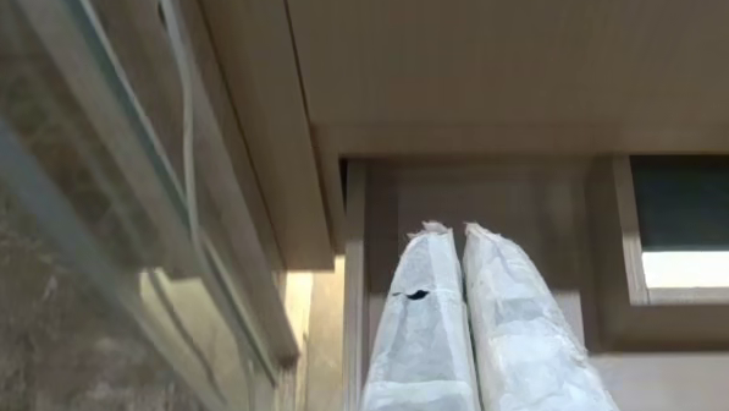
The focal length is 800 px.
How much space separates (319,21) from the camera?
575mm

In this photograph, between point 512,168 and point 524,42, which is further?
point 512,168

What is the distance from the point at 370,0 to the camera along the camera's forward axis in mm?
559

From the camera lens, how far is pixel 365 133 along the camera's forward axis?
0.702 m

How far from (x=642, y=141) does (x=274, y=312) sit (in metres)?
0.448

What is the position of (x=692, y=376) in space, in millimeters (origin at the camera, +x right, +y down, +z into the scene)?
(343, 180, 795)

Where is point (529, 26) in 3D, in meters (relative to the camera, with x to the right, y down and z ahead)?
(0.118, -0.125, 0.578)

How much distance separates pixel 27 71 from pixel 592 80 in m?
0.423

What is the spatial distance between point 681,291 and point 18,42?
589mm

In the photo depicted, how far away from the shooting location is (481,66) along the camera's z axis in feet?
2.029

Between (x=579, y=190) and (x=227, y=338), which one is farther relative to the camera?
(x=579, y=190)

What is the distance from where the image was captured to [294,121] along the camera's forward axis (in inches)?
26.76

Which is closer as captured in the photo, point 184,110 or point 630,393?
point 184,110

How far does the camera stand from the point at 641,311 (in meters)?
0.735

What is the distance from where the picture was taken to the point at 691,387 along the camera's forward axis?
0.789 m

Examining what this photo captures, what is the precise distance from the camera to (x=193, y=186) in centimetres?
61.4

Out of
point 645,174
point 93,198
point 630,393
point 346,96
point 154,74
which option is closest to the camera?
point 93,198

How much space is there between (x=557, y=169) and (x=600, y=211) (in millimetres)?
98

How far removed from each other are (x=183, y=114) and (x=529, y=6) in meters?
0.252

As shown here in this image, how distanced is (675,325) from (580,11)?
14.35 inches

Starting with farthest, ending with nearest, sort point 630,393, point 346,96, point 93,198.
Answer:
1. point 630,393
2. point 346,96
3. point 93,198

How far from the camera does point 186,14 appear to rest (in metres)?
0.529

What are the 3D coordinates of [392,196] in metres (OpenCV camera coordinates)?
(0.032, -0.006, 0.914)
